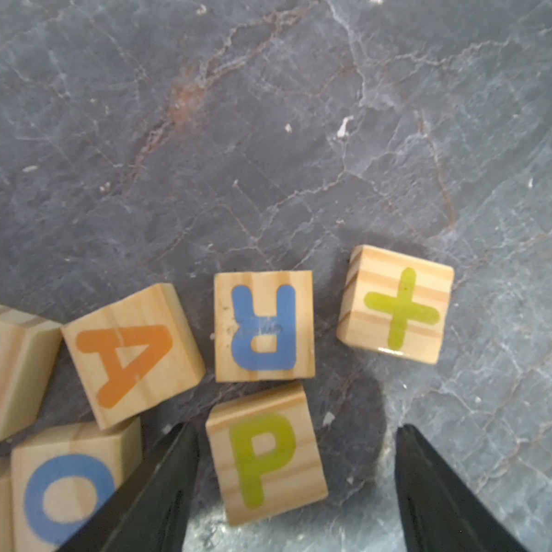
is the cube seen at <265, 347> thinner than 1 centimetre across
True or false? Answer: false
